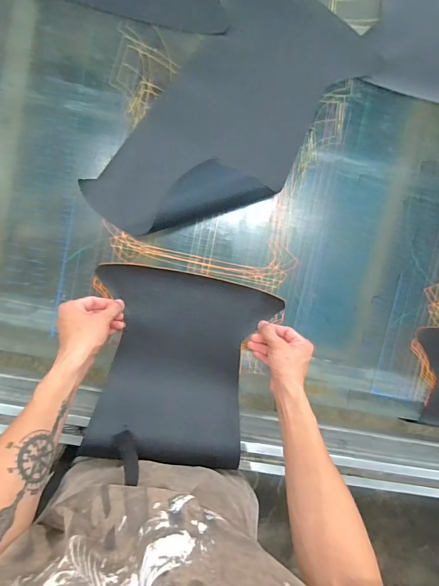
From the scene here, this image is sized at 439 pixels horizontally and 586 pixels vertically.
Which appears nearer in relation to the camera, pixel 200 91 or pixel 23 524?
pixel 23 524

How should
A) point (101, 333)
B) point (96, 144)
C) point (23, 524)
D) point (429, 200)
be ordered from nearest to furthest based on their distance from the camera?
point (23, 524), point (101, 333), point (96, 144), point (429, 200)

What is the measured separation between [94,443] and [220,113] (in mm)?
564

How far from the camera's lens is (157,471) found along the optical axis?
521 mm

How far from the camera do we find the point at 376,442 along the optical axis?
0.66 m

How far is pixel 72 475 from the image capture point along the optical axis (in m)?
0.55

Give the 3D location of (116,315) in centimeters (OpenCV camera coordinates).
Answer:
(-16.2, 3.6, 55.5)

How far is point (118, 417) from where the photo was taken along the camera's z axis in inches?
22.39

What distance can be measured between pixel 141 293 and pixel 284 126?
362 millimetres

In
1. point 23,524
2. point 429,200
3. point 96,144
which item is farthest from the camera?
point 429,200

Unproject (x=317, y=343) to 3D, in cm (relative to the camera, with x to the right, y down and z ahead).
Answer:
(17.7, 9.2, 63.9)

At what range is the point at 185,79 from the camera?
57.3cm

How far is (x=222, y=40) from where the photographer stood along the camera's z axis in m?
0.58

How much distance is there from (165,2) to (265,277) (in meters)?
0.46

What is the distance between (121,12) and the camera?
569 mm

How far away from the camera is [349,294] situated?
63.8 cm

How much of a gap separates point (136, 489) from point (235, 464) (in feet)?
0.80

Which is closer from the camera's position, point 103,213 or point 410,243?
point 103,213

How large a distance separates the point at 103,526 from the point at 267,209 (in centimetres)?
49.9

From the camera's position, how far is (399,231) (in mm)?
638

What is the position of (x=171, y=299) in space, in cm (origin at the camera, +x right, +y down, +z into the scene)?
(-8.2, 1.1, 60.1)

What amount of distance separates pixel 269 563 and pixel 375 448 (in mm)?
445
